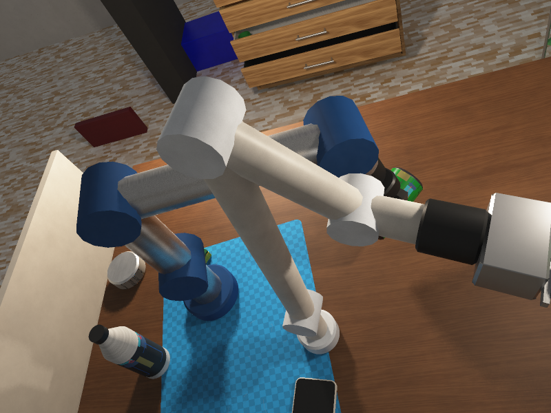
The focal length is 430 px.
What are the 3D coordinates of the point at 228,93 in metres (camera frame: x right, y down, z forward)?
(-0.037, -0.090, 0.344)

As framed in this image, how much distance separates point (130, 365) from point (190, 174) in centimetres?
56.3

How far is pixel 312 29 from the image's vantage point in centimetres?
218.1

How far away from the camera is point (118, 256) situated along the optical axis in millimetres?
1023

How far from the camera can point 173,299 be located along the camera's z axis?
80.2 centimetres

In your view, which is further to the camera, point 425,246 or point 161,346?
point 161,346

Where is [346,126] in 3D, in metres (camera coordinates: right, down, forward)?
(0.097, -0.108, 0.590)

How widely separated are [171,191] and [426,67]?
2.099 meters

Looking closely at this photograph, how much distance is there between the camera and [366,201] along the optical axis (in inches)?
17.95

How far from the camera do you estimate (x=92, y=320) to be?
1.203 meters

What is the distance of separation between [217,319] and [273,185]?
0.559m

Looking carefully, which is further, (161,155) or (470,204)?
(470,204)

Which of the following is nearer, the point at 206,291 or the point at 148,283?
the point at 206,291

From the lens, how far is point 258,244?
47.2 cm

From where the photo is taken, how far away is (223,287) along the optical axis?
2.888ft

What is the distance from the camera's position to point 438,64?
7.610 ft

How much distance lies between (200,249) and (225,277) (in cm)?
10.8
